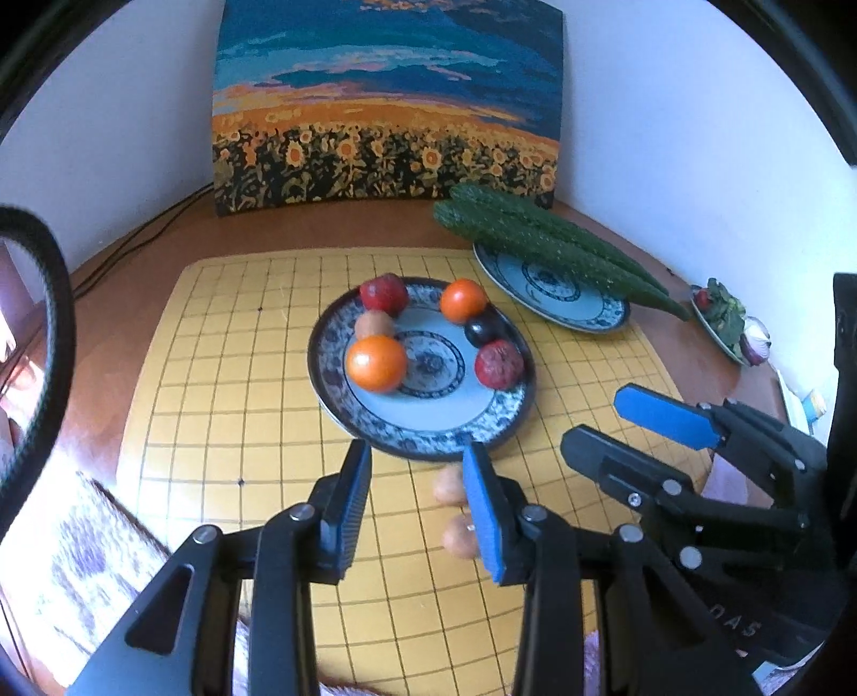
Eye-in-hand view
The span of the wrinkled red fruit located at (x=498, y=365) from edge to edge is 0.03 meters.
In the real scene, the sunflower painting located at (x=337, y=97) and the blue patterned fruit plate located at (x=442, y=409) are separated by 0.37 meters, point to point.
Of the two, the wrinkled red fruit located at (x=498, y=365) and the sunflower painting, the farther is the sunflower painting.
